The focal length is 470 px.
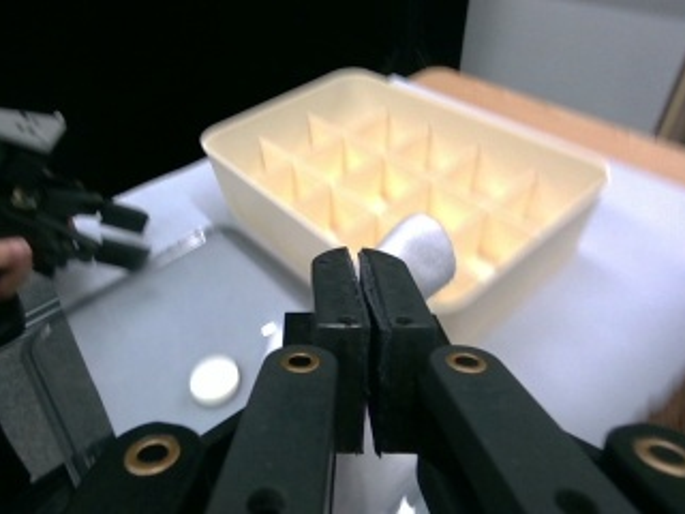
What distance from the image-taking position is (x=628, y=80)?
136.6cm

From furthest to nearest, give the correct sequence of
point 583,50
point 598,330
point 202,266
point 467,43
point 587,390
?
point 467,43, point 583,50, point 202,266, point 598,330, point 587,390

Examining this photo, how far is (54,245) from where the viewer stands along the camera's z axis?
32.6 centimetres

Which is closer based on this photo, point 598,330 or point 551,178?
point 598,330

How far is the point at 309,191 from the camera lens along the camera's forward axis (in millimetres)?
434

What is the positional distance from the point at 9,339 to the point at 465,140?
1.425ft

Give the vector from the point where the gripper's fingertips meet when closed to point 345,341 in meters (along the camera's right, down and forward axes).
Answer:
(-0.001, 0.008, -0.035)

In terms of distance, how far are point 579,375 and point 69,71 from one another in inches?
44.06

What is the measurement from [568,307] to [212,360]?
261 millimetres

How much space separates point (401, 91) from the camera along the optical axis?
46.4 cm

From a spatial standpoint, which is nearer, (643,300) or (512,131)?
(643,300)

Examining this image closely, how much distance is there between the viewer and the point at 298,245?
0.357m

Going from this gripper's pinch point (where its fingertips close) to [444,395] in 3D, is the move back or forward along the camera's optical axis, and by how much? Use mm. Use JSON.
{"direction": "back", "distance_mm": 47}

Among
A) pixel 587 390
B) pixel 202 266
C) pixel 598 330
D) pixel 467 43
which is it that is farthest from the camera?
pixel 467 43

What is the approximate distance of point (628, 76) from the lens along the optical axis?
1361 mm

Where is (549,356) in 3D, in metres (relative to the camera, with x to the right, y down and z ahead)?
(0.138, 0.067, 0.321)

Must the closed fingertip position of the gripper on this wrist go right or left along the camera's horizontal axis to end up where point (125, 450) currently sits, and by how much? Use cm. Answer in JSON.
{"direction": "left", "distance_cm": 2.8}

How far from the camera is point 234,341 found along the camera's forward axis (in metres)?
0.346

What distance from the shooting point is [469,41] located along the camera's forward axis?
1.676m

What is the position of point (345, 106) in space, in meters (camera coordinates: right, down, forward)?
(0.003, -0.166, 0.514)

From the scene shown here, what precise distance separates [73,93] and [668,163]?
1.105 m

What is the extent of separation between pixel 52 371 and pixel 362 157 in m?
0.321

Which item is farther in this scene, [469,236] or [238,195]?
[238,195]

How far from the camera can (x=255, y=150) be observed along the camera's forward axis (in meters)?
0.468

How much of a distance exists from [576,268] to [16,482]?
23.11 inches

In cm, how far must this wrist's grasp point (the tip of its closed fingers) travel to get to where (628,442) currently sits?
6.6

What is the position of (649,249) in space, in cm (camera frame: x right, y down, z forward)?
(24.5, -0.6, 38.6)
